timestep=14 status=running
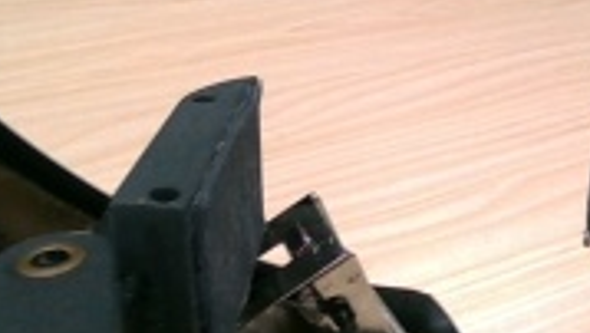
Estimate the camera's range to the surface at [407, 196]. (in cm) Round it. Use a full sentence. From the viewpoint of this photo, the surface at [407, 196] is 32 cm away.
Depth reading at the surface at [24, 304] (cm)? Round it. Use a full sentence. In this image, the depth of the surface at [24, 304] is roughly 7 cm.
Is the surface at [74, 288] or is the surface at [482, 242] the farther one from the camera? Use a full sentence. Of the surface at [74, 288] and the surface at [482, 242], the one farther from the camera is the surface at [482, 242].
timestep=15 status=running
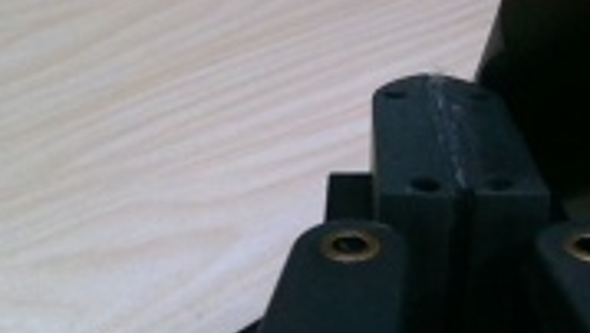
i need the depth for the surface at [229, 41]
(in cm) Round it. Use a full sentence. In this image, the depth of the surface at [229, 41] is roughly 32 cm.
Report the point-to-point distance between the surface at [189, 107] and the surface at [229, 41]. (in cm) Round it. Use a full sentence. From the surface at [189, 107] to the surface at [229, 41] it is 4 cm.
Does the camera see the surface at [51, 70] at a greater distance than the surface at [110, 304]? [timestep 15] Yes
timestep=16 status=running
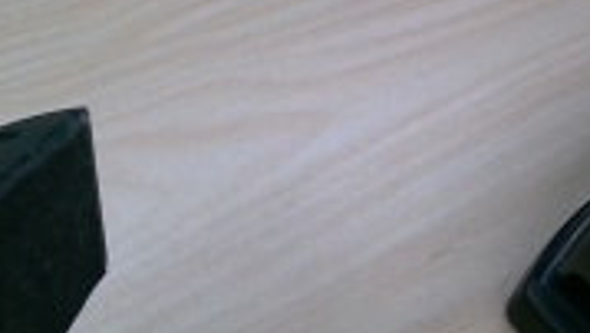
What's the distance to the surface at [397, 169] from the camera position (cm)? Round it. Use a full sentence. Seen from the camera, the surface at [397, 169] lies at a depth of 23 cm.
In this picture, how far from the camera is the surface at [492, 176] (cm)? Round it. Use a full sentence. Along the camera's viewing axis, the surface at [492, 176] is 23 cm out.
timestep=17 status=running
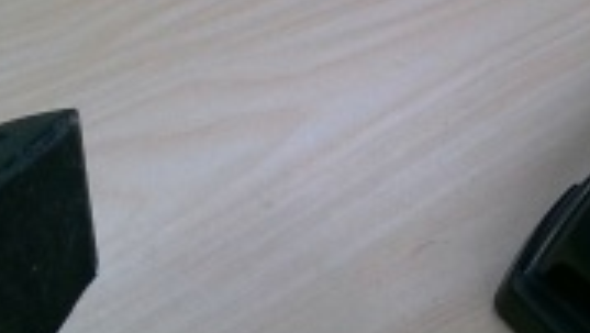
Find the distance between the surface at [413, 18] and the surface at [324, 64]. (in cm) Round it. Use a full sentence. From the surface at [413, 18] to the surface at [324, 64] it is 4 cm.
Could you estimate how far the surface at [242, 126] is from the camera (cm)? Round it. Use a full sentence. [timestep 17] The camera sees the surface at [242, 126] at a depth of 23 cm.
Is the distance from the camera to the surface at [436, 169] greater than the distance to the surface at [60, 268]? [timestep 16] Yes
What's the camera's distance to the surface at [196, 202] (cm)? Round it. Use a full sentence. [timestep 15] The distance between the lens and the surface at [196, 202] is 27 cm.
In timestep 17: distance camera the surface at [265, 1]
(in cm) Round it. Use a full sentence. The picture puts the surface at [265, 1] at a depth of 26 cm.
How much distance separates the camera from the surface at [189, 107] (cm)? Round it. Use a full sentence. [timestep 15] From the lens, the surface at [189, 107] is about 30 cm away.
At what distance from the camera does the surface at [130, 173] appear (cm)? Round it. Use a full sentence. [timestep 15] The surface at [130, 173] sits 27 cm from the camera.
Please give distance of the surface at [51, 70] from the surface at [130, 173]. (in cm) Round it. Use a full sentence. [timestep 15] Measured in 3D, the distance from the surface at [51, 70] to the surface at [130, 173] is 6 cm.
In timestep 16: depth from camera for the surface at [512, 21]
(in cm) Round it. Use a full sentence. The surface at [512, 21] lies at roughly 26 cm from the camera.
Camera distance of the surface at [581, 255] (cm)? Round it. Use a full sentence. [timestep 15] The z-distance from the camera to the surface at [581, 255] is 7 cm.
